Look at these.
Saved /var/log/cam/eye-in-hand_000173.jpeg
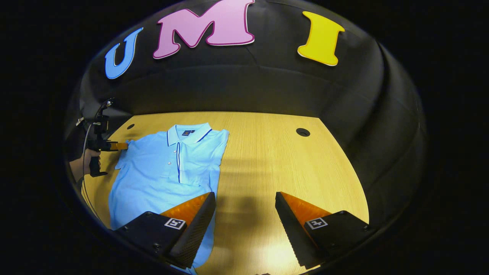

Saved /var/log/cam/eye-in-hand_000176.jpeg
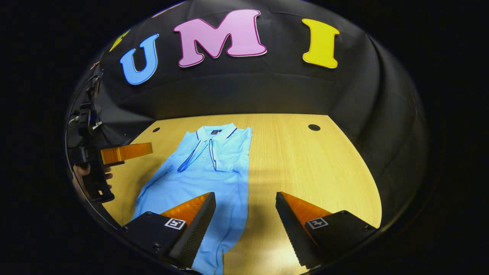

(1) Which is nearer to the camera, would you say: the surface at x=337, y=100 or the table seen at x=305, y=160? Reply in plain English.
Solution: The table seen at x=305, y=160 is closest.
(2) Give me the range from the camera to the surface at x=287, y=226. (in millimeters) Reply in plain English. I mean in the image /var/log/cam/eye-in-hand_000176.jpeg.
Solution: That's 83 mm.
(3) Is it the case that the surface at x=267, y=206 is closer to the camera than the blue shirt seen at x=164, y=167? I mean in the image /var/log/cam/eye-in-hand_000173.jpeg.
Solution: Yes
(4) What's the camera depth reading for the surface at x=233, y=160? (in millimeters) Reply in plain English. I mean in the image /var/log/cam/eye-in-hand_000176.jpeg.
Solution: The depth is 340 mm.
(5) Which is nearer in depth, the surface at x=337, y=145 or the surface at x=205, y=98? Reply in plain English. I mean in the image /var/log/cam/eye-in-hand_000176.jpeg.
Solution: The surface at x=337, y=145 is the nearer one.
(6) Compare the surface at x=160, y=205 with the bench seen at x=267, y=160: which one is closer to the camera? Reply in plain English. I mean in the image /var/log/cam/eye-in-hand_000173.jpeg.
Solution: the surface at x=160, y=205
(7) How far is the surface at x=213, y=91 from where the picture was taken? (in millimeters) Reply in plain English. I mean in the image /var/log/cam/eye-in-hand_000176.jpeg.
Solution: It's about 496 mm away.
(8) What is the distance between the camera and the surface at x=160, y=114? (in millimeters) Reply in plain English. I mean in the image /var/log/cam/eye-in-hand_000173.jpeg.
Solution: The surface at x=160, y=114 sits about 525 mm away.
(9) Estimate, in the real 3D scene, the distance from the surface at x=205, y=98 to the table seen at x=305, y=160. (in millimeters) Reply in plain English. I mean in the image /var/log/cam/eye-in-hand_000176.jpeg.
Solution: It's about 515 mm.
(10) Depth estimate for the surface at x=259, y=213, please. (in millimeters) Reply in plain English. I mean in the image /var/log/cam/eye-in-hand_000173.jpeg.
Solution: That's 194 mm.
